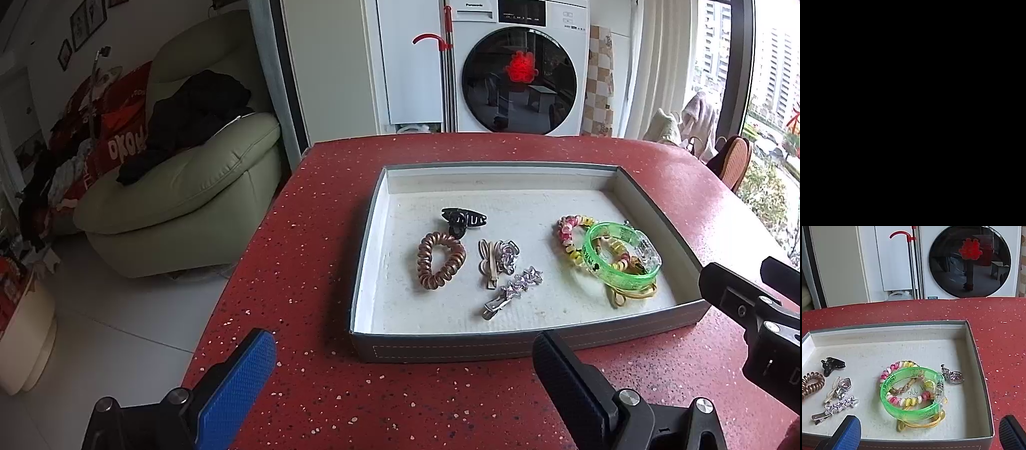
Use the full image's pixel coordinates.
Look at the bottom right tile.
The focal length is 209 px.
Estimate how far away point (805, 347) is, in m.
0.33
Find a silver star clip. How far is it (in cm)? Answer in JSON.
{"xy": [835, 409], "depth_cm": 23.4}
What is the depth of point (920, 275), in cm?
115.7
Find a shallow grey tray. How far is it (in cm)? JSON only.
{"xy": [928, 449], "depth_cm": 18.0}
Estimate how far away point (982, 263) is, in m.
1.11
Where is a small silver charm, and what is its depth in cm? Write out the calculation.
Position in the image: (952, 375)
Opposite edges: (941, 371), (962, 381)
Apparent size = sqrt((962 - 941)^2 + (381 - 371)^2) = 23 px
Real size: about 3.1 cm
Depth = focal length * real size / apparent size = 209 * 3.1 / 23 = 28.2 cm
